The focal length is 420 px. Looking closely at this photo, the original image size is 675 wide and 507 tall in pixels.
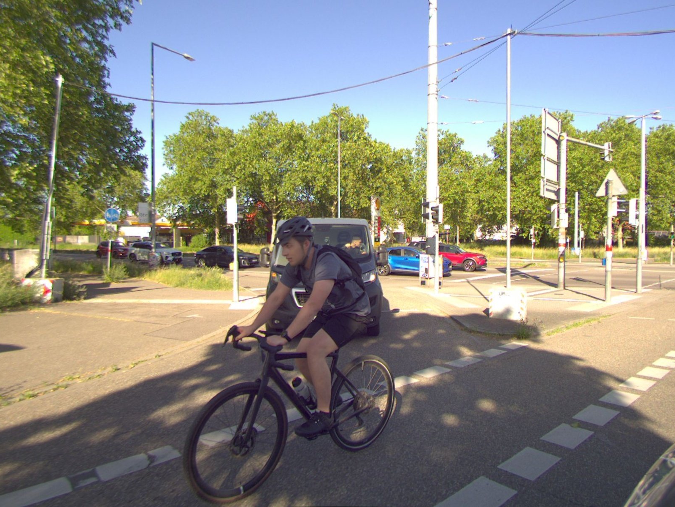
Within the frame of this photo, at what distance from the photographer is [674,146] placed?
51856 mm

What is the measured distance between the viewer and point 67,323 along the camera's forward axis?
8.41 metres

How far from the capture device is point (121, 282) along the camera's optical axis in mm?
17844

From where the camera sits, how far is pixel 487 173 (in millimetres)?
63860

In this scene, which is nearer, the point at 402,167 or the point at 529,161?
the point at 402,167

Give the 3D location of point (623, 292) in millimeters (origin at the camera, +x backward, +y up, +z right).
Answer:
(-13710, -1225, 9346)

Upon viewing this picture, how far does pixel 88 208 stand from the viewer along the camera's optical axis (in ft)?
230

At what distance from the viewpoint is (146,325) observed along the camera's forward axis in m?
8.36

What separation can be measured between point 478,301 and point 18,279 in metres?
12.9

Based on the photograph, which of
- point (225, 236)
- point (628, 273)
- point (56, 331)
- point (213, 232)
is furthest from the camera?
point (225, 236)

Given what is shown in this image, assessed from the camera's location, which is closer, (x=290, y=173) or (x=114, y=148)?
(x=114, y=148)

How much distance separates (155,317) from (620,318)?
10.2 m

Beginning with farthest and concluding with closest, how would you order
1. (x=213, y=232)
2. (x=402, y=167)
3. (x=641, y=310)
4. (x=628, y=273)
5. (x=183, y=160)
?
(x=213, y=232) → (x=183, y=160) → (x=402, y=167) → (x=628, y=273) → (x=641, y=310)

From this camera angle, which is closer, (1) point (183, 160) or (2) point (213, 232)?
(1) point (183, 160)

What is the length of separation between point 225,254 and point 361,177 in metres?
28.9

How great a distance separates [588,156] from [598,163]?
223 cm

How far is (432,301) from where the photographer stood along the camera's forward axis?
39.2ft

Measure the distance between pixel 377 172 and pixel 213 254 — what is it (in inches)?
948

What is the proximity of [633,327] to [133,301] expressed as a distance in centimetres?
1203

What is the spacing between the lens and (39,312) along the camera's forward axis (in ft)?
31.0

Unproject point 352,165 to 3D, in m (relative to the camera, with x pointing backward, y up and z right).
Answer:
(-45.46, 9.20, 1.63)

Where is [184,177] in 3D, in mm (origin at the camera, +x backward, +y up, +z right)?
(-51945, 9097, -19041)

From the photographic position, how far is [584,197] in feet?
167
